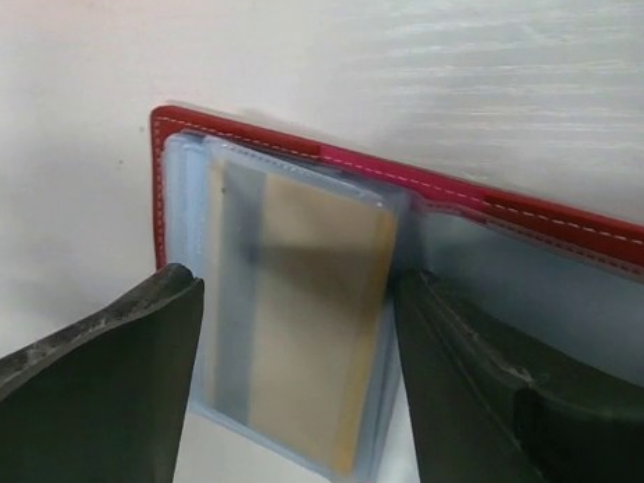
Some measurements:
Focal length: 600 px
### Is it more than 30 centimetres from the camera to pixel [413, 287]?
No

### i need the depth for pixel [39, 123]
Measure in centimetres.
21.6

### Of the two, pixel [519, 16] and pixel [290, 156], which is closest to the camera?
pixel [519, 16]

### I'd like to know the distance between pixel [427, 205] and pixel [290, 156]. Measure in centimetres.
4.0

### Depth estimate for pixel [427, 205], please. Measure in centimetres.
14.4

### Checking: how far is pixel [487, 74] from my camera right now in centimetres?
12.7

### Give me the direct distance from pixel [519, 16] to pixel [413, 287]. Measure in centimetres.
6.1

